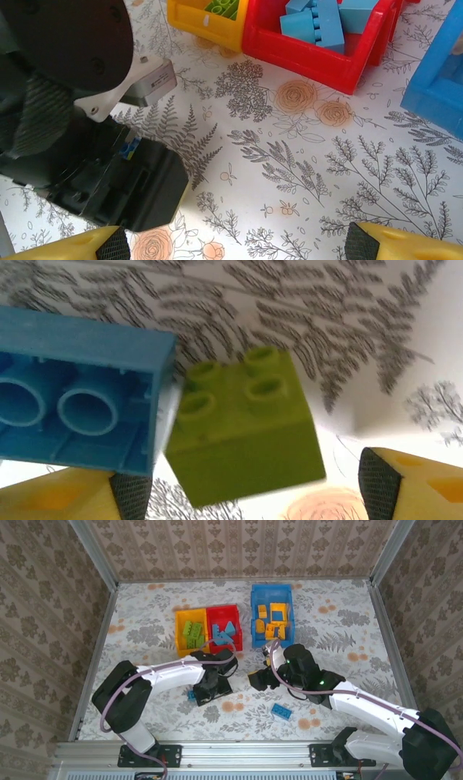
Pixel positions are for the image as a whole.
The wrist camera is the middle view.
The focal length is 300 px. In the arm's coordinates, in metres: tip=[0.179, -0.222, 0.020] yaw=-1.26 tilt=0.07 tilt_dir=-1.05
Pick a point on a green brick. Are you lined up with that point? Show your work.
Green brick: pixel (242, 425)
Where the gripper would land: (252, 443)
Gap right in the image ≈ -0.004 m
Gap up in the image ≈ 0.032 m
Image right, in the arm's axes = (cos(yaw), sin(yaw)) = (cos(-1.26), sin(-1.26)) = (0.306, -0.952)
Image up, in the arm's axes = (-sin(yaw), cos(yaw)) = (0.952, 0.306)
Move = gap right · image right + gap up · image up = -0.004 · (0.306, -0.952) + 0.032 · (0.952, 0.306) = (0.029, 0.014) m
Target = tip + move = (0.179, -0.222) + (0.029, 0.014) = (0.208, -0.208) m
Length of the move = √(0.029² + 0.014²) = 0.032 m
Lined up (within 0.02 m)? 0.032 ≥ 0.02, so no
